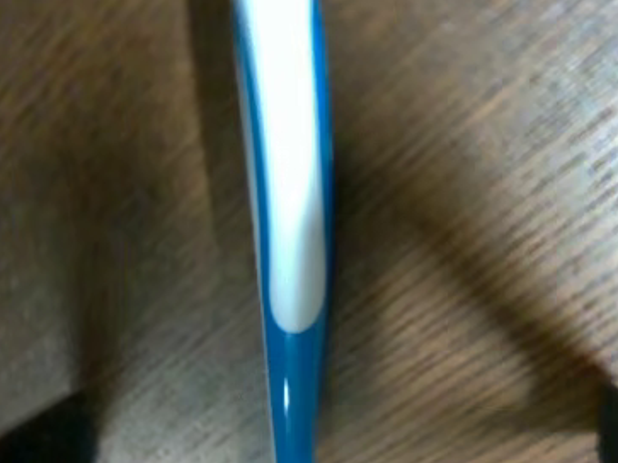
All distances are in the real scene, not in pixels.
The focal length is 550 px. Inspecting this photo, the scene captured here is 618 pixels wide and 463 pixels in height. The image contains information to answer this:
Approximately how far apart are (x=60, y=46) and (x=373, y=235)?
49 millimetres

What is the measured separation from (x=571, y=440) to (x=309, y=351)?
0.056 meters

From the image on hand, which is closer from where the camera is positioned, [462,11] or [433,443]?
[462,11]

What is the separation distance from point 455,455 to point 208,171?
0.069 metres

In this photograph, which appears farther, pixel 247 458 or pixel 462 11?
pixel 247 458

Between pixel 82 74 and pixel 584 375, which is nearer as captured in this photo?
pixel 82 74

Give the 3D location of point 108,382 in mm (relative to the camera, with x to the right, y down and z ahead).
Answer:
(-34, 26, 96)

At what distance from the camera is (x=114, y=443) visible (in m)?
0.103

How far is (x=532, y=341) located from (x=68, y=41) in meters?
0.081

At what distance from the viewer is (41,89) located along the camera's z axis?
7.3 cm

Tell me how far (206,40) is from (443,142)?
34 mm

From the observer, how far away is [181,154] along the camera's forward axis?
0.251 feet

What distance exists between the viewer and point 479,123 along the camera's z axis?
73 mm

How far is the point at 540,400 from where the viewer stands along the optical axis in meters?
0.095

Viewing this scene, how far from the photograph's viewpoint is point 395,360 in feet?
0.301

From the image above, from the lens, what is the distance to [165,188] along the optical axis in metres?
0.079

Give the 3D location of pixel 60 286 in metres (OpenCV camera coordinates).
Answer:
(-0.038, 0.009, 0.087)

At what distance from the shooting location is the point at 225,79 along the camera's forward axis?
0.071 meters

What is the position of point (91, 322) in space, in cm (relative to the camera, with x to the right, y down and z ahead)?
(-3.5, 1.5, 9.0)

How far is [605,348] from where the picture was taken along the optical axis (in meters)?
0.089
